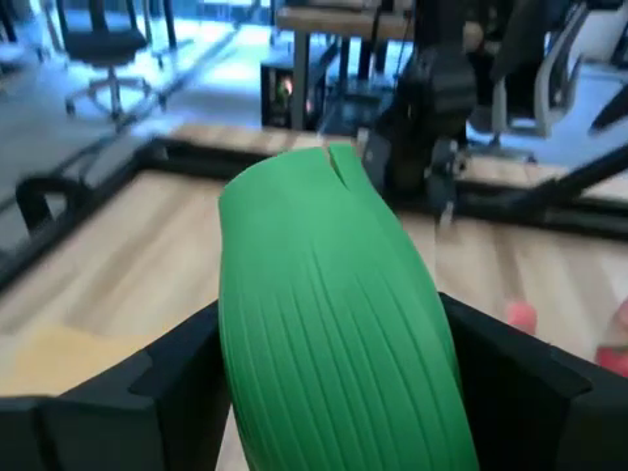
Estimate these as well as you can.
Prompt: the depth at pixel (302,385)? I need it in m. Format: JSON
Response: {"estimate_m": 0.07}

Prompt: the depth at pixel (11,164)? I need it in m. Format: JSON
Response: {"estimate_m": 2.38}

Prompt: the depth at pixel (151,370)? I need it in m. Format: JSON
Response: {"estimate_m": 0.07}

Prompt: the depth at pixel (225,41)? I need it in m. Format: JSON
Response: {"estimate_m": 4.54}

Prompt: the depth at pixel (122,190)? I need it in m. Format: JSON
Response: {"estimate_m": 0.55}

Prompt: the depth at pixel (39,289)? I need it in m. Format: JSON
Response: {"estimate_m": 0.40}

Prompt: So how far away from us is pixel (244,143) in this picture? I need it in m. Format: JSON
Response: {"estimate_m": 0.68}

